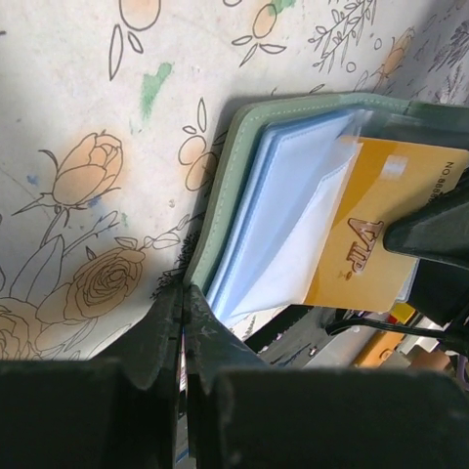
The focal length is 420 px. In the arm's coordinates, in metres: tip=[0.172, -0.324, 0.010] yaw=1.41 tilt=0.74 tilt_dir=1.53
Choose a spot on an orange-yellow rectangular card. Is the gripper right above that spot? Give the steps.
Orange-yellow rectangular card: at (405, 171)
Going straight down, the gripper lands at: (174, 286)
Offset right in the image ≈ 0.094 m
Offset up in the image ≈ 0.022 m
Image right, in the arm's axes = (cos(yaw), sin(yaw)) = (cos(1.41), sin(1.41)) = (0.160, 0.987)
Image up, in the arm's axes = (-sin(yaw), cos(yaw)) = (-0.987, 0.160)
Move = offset right * image right + offset up * image up = 0.094 * (0.160, 0.987) + 0.022 * (-0.987, 0.160) = (-0.007, 0.096) m
Goal = tip + move = (0.172, -0.324) + (-0.007, 0.096) = (0.165, -0.228) m
Length of the move = sqrt((-0.007)^2 + 0.096^2) = 0.096 m
Lined up (within 0.02 m)? 0.096 >= 0.02, so no
